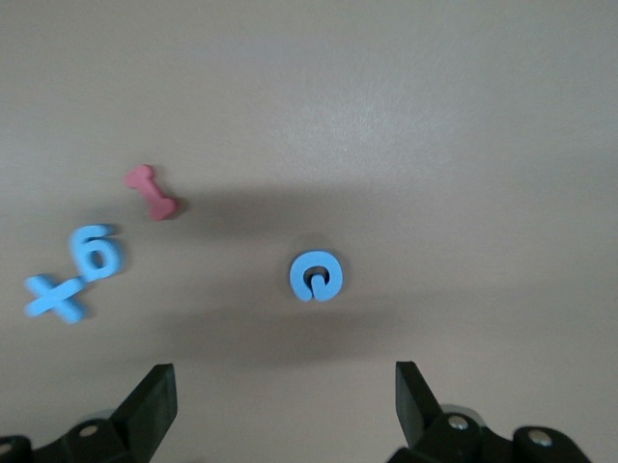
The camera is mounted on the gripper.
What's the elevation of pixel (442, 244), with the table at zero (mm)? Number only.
0
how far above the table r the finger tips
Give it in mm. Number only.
74
